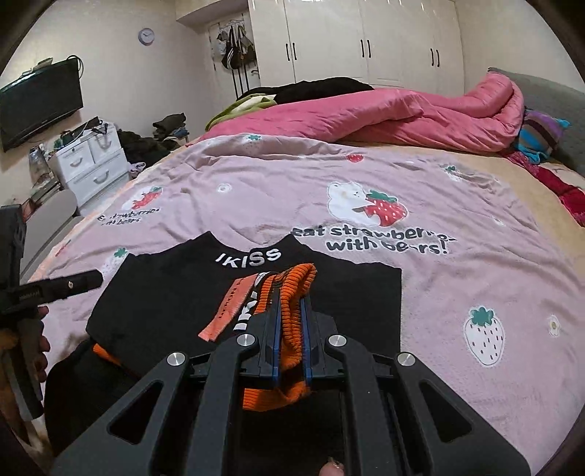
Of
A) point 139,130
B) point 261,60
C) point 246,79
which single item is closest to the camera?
point 139,130

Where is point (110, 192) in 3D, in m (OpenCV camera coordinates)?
(-1.310, -0.351, 1.209)

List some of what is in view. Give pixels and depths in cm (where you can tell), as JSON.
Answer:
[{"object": "wall TV", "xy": [40, 103]}, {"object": "rumpled pink quilt", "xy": [402, 110], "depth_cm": 67.5}, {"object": "grey headboard", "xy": [548, 95]}]

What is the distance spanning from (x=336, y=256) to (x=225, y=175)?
0.370m

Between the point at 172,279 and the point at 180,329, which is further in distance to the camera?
the point at 172,279

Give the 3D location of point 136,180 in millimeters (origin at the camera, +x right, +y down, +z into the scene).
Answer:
(-639, -249, 748)

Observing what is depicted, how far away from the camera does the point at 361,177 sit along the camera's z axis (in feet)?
1.534

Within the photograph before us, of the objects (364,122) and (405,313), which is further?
(364,122)

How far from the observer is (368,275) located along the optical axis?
239mm

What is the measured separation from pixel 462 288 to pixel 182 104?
10.146 ft

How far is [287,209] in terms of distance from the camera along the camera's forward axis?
397 mm

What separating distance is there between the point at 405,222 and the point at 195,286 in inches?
12.75

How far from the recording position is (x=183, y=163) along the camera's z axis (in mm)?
628

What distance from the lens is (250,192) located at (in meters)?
0.457

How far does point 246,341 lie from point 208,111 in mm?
3525

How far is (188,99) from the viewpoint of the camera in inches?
89.97

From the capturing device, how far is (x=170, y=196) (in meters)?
0.497

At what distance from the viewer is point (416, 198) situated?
0.379m
